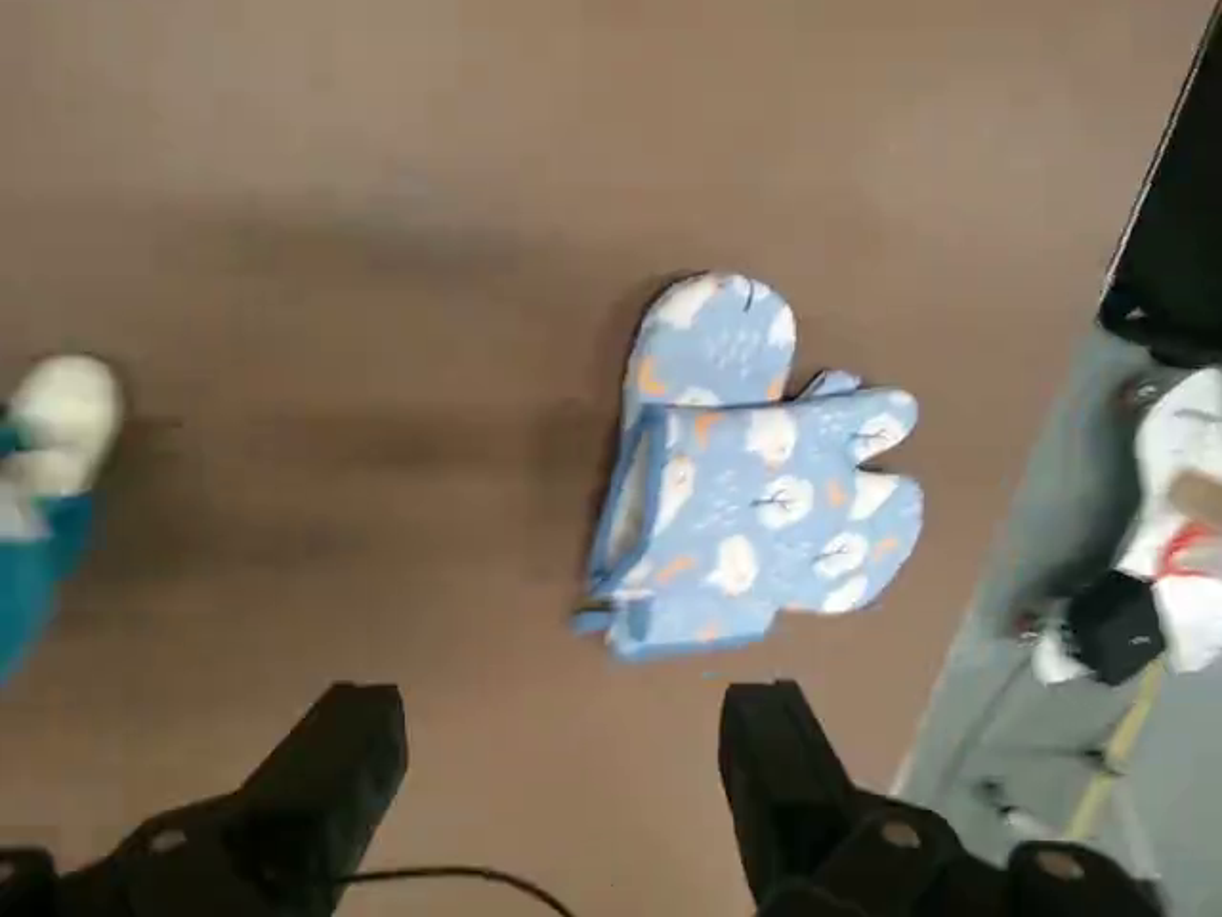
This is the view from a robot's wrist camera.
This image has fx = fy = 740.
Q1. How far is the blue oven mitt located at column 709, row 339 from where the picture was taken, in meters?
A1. approximately 0.427 meters

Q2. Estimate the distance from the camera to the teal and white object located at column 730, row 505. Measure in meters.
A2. approximately 0.472 meters

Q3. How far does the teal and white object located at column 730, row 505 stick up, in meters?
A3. approximately 0.033 meters

